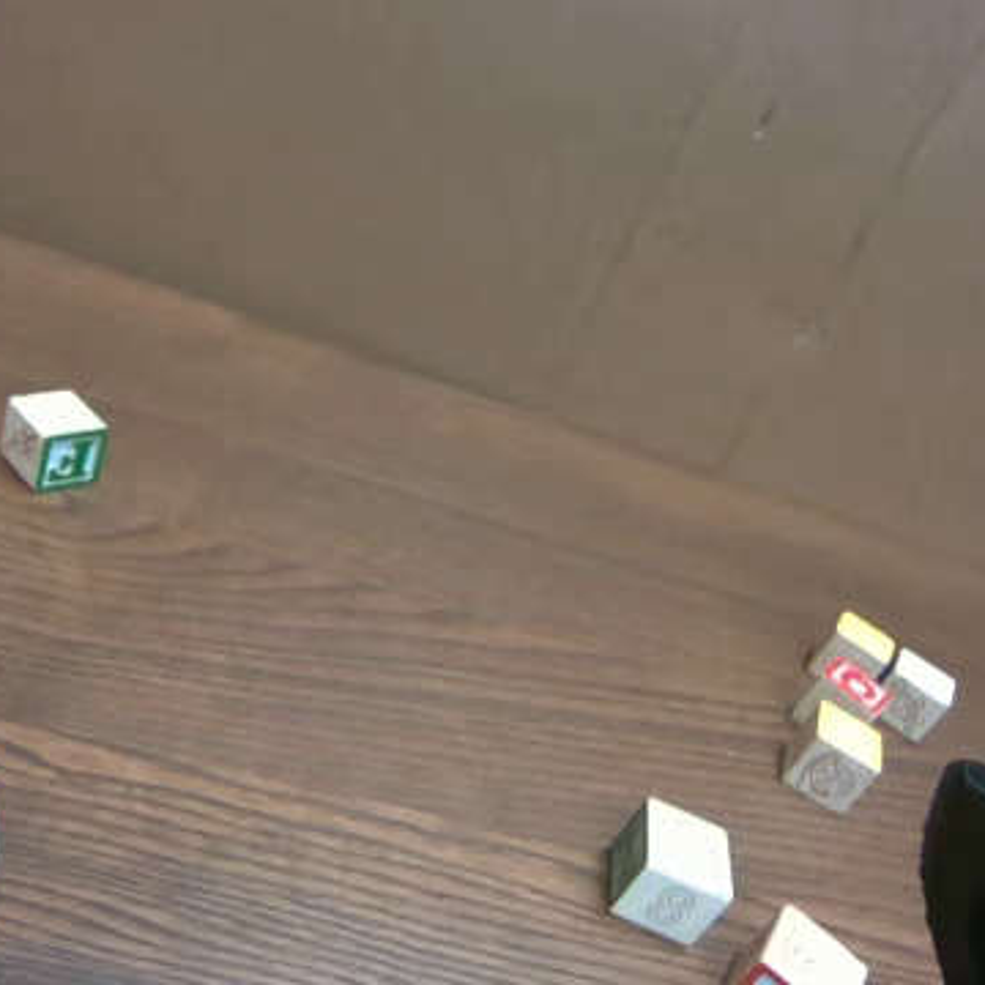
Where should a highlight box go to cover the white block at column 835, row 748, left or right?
Right.
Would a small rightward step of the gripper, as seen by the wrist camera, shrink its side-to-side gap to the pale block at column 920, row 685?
Yes.
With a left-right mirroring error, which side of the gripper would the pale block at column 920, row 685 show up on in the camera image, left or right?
Left.
